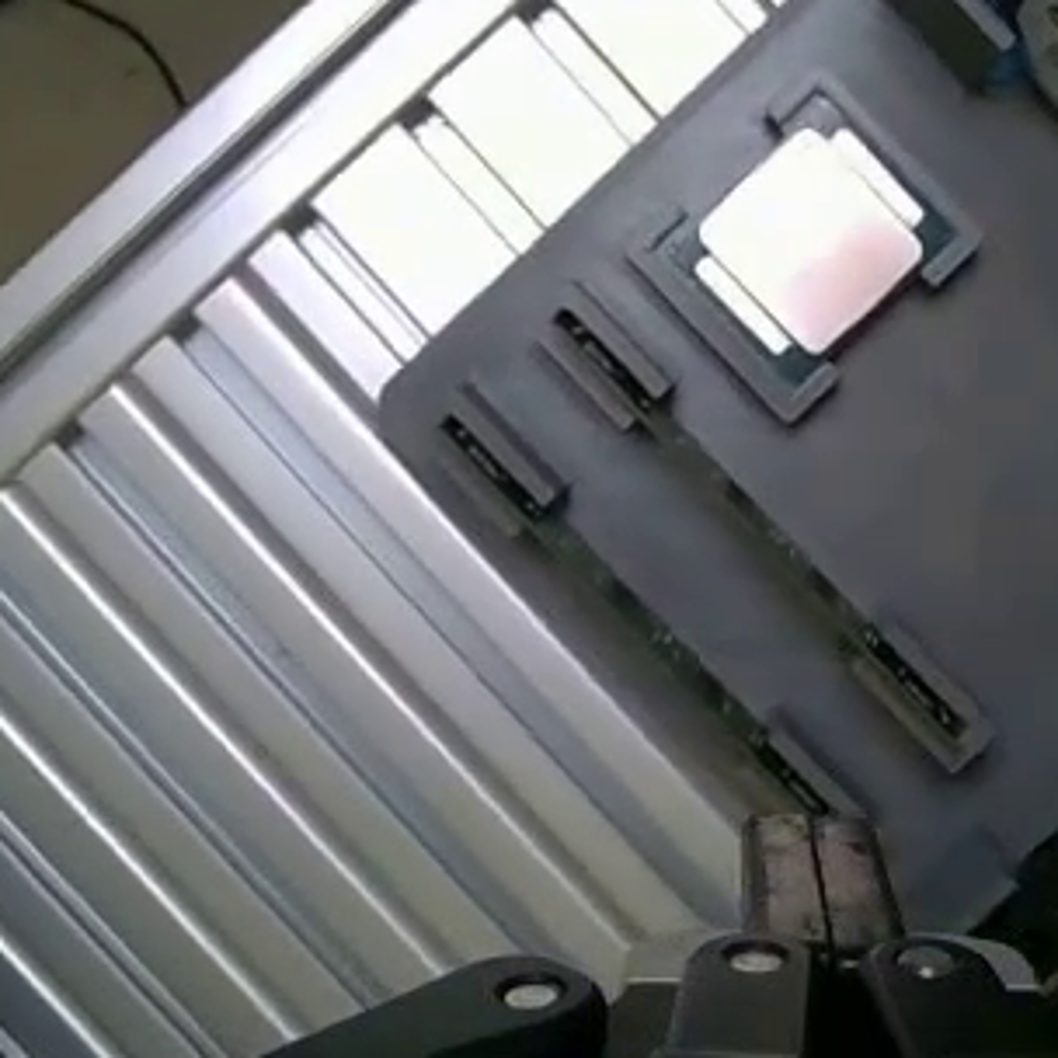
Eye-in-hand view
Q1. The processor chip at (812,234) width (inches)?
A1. 1.9 inches.

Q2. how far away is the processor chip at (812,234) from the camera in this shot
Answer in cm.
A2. 32.0 centimetres.

